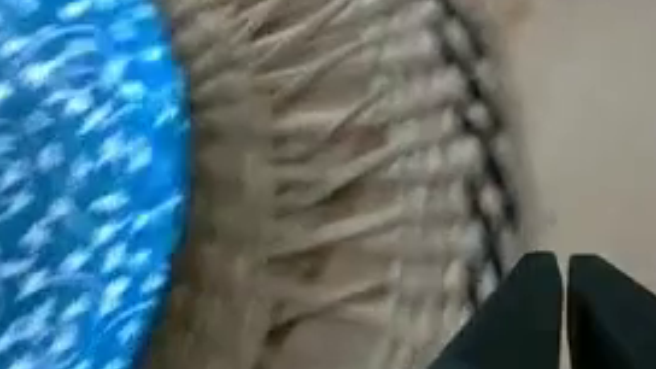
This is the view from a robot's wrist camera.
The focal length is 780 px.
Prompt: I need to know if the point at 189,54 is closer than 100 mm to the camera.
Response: Nope

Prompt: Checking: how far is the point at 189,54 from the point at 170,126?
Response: 40 mm

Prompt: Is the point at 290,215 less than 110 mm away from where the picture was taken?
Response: Nope

